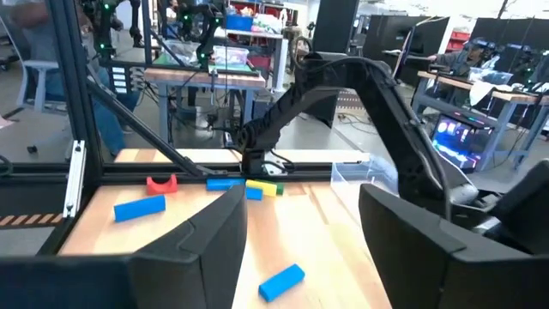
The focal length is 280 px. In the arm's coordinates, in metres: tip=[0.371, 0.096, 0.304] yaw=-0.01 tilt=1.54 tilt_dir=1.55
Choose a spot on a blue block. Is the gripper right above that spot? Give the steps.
Blue block: pixel (281, 281)
Spot straight below the gripper: below the picture
Gap right in the picture ≈ 0.027 m
Gap up in the picture ≈ 0.224 m
Picture right, in the arm's axes = (cos(yaw), sin(yaw)) = (cos(-0.01), sin(-0.01)) = (1.000, -0.010)
Picture up, in the arm's axes = (-sin(yaw), cos(yaw)) = (0.010, 1.000)
Move = gap right * picture right + gap up * picture up = 0.027 * (1.000, -0.010) + 0.224 * (0.010, 1.000) = (0.029, 0.224) m
Target = tip + move = (0.371, 0.096) + (0.029, 0.224) = (0.400, 0.320) m
Length of the move = sqrt(0.029^2 + 0.224^2) = 0.226 m
Lined up (within 0.02 m)? 0.226 >= 0.02, so no
